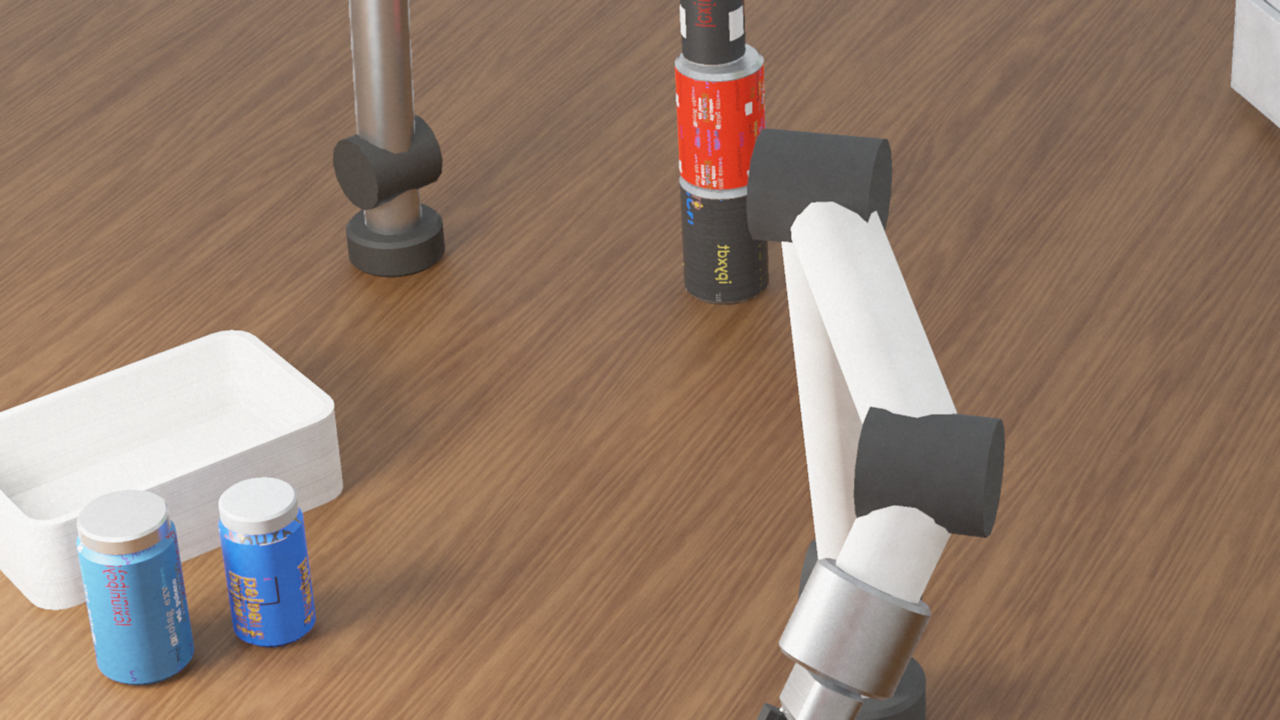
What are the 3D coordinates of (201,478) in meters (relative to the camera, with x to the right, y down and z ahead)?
(-0.332, 0.090, 2.267)

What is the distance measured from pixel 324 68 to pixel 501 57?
0.179m

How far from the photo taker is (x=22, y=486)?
237.5cm

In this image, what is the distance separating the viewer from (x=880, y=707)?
2039mm

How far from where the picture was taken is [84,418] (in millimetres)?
2384

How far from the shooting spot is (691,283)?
2.587 m

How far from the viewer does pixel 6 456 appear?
2.355 metres

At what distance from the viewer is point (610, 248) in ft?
8.794

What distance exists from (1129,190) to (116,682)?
1.072 m

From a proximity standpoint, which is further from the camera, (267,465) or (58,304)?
(58,304)

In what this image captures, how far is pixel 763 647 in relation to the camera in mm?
2162

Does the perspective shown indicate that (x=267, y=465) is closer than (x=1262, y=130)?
Yes

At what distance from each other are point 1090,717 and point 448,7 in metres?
1.336

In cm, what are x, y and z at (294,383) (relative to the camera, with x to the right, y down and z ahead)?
(-27.4, 1.9, 237.1)

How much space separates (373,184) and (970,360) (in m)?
0.541

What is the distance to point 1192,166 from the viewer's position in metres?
2.762

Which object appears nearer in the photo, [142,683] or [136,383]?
[142,683]
